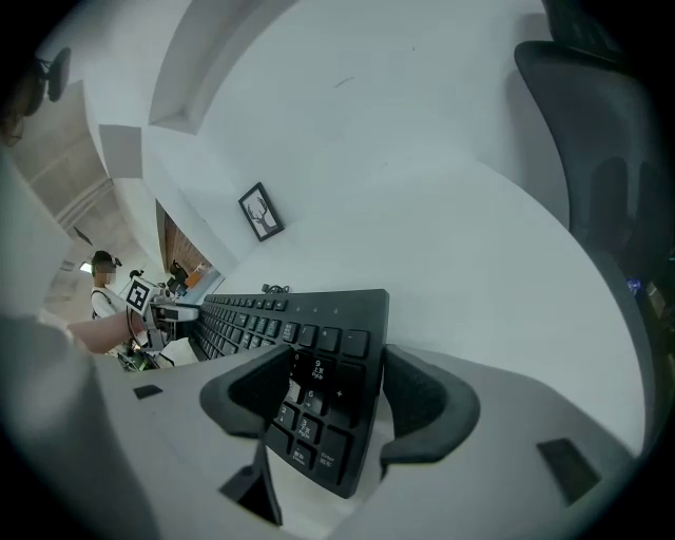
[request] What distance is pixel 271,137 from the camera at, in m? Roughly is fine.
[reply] 0.39
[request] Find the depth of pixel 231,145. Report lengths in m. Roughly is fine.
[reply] 0.43
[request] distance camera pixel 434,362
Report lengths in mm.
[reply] 66
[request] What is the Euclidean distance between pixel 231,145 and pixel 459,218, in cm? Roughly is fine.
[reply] 71
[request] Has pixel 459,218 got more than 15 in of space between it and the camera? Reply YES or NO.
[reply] NO.
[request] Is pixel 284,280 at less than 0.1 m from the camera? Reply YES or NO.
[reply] NO.
